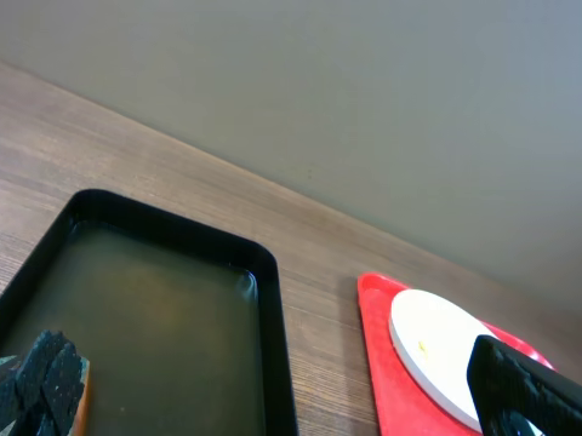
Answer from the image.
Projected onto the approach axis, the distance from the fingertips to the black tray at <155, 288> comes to 194 millimetres.
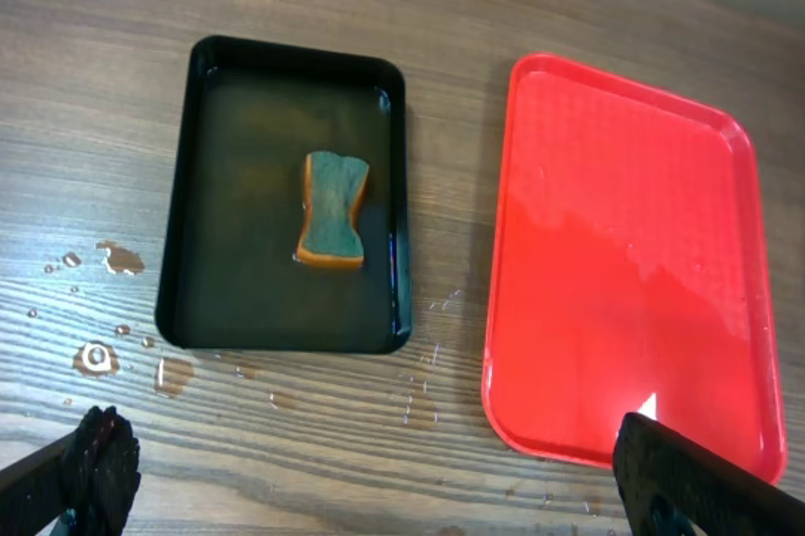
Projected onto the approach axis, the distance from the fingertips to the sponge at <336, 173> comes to 321 millimetres.
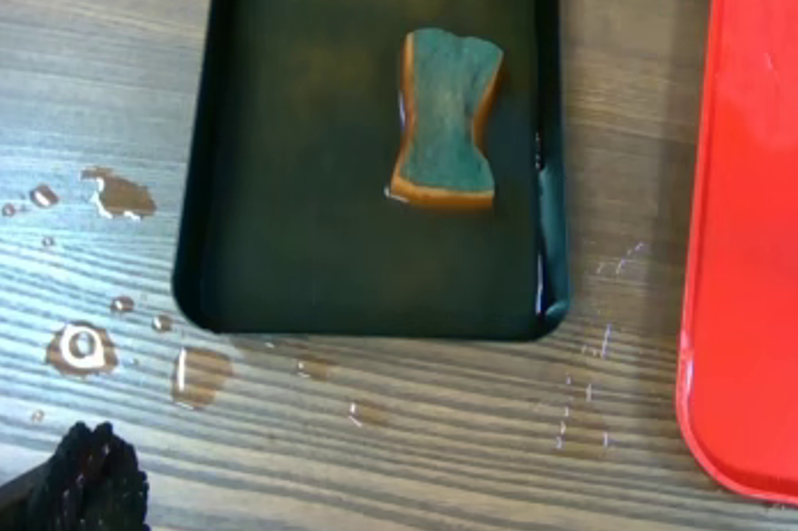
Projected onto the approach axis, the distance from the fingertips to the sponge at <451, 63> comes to 321 millimetres.
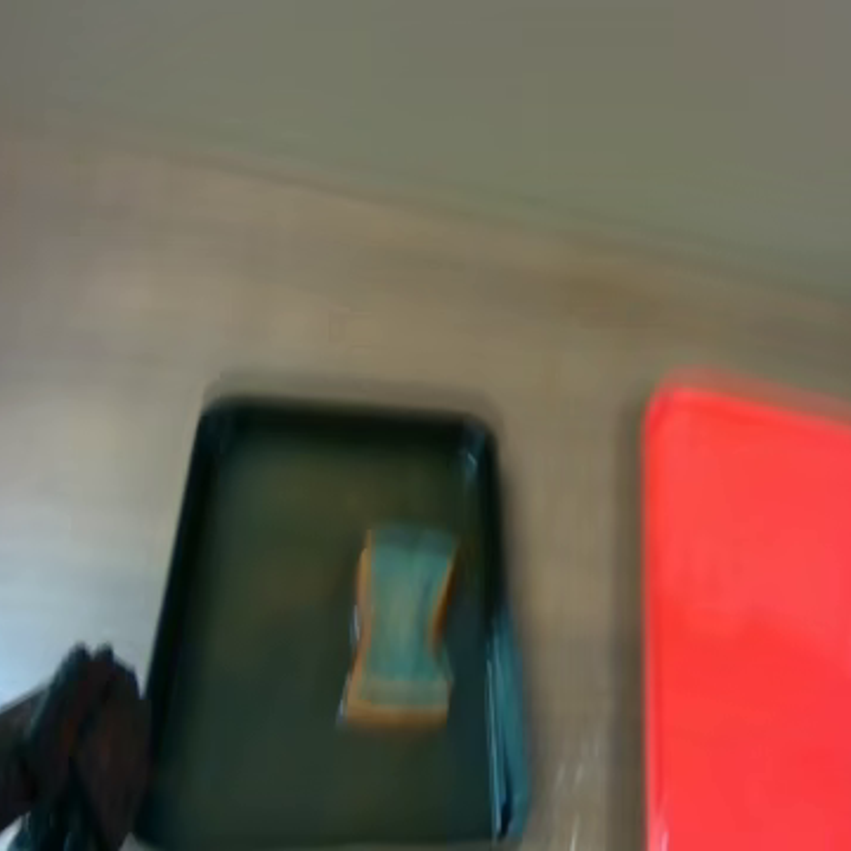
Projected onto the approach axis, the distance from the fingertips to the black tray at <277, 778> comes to 194 millimetres.
